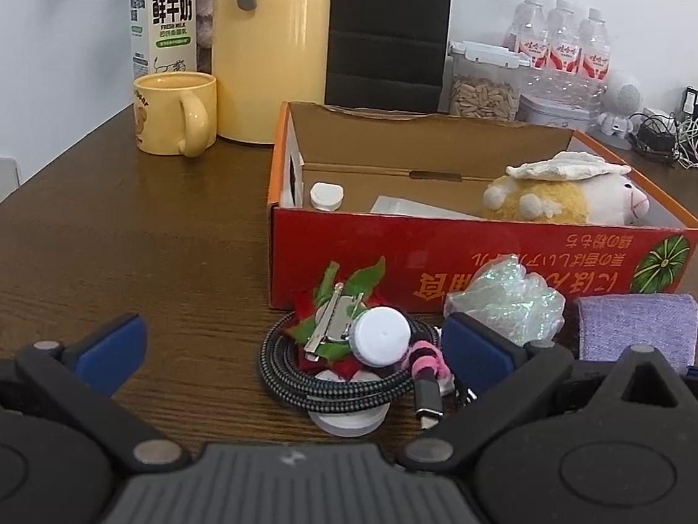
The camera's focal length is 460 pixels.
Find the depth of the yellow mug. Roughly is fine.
468mm
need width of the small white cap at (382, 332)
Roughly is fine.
30mm
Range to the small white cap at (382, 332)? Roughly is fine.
213mm
